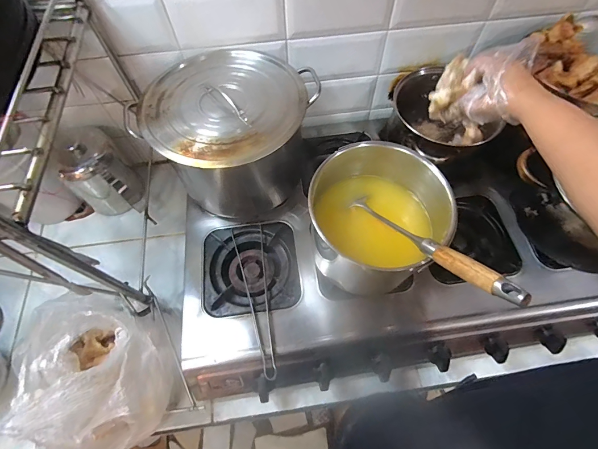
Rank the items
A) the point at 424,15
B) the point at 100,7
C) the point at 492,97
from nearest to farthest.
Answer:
1. the point at 492,97
2. the point at 100,7
3. the point at 424,15

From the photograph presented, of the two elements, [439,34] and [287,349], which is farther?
[439,34]

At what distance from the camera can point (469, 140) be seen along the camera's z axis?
59.5cm

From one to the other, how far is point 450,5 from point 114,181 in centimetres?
74.3

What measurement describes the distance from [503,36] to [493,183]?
30.3cm

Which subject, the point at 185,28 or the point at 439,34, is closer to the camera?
the point at 185,28

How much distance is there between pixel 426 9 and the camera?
594 mm

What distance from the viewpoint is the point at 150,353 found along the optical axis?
19.61 inches

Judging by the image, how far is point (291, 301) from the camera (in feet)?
1.948

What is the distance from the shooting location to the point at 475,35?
0.649m

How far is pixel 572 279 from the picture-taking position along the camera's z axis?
0.615 meters

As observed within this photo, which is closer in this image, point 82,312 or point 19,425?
point 19,425

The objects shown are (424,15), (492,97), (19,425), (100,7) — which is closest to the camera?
(19,425)

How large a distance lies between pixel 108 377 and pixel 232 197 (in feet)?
1.138

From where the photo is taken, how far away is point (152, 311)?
0.592 meters

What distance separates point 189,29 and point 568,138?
0.604m

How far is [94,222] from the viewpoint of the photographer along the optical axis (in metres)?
0.807

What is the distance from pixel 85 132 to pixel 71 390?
1.731 feet

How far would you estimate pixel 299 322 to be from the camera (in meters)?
0.583

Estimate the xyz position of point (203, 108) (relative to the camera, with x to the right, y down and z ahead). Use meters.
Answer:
(-0.161, -0.196, 0.547)

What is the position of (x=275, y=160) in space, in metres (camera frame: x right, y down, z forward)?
(-0.044, -0.121, 0.611)

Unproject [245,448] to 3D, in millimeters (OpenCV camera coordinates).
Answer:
(-200, 834, 1202)

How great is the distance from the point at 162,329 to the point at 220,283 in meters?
0.130
